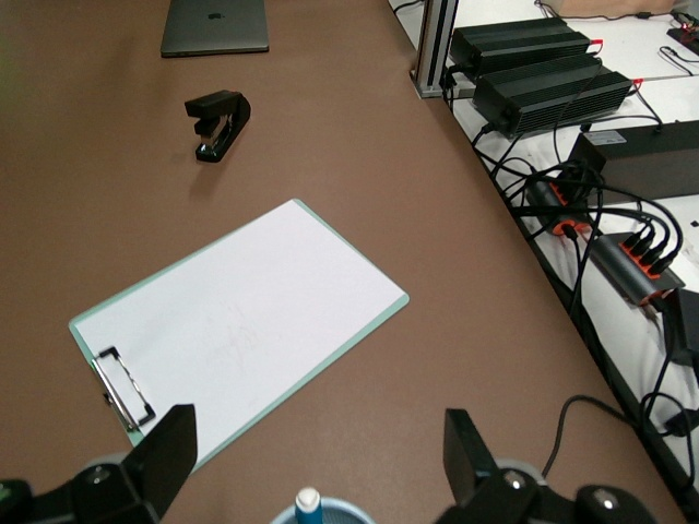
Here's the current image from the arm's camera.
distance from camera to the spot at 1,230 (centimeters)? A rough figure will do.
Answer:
53 cm.
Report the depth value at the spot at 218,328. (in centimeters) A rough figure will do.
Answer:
46 cm.
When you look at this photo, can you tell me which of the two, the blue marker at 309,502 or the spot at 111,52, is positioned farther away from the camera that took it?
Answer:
The spot at 111,52.
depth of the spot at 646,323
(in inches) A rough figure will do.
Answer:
19 in.
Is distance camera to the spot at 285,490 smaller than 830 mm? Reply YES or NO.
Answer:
YES.
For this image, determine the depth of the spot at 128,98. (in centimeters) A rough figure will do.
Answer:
73 cm.
